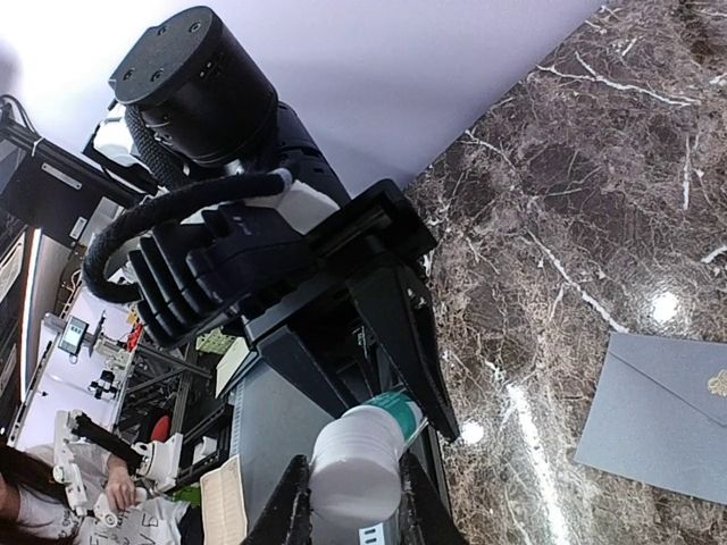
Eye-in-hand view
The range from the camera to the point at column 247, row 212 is 9.8 cm.
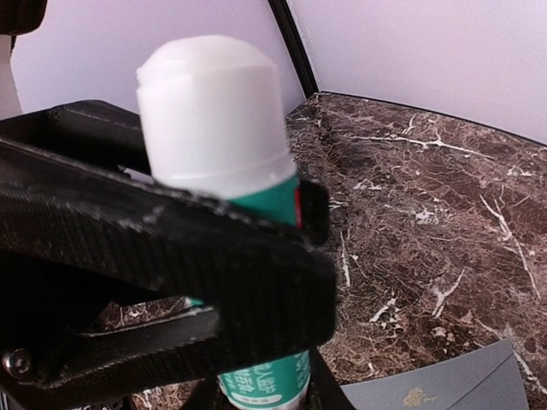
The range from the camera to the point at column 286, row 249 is 3.4 cm.
